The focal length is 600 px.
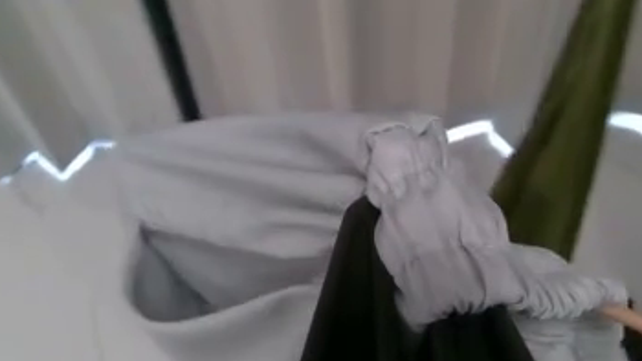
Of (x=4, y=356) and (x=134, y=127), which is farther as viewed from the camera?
(x=134, y=127)

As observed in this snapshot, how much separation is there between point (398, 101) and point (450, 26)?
249mm

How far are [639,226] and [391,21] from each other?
768 millimetres

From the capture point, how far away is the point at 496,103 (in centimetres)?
154.3

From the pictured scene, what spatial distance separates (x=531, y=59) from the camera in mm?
1417

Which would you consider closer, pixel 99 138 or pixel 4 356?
pixel 4 356

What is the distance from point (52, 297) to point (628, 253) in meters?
1.34

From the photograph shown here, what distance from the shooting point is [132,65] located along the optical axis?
1438 mm

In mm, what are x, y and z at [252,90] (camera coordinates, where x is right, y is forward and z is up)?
(-171, 1524, 223)

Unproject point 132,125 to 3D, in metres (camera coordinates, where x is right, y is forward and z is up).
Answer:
(-0.491, 1.593, 0.142)

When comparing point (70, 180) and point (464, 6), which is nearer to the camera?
point (464, 6)

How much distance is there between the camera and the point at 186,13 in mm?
1330

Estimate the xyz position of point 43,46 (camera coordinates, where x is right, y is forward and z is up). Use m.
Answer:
(-0.631, 1.399, 0.303)

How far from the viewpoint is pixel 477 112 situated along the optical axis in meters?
1.58

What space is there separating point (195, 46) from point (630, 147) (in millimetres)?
1135

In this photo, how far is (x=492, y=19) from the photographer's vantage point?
4.433ft

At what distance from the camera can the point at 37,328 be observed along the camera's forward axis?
131.4cm

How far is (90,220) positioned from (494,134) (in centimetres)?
106.3

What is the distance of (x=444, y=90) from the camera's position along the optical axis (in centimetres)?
151.2

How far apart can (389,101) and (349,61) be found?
0.17 m

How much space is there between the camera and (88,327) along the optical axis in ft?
4.30
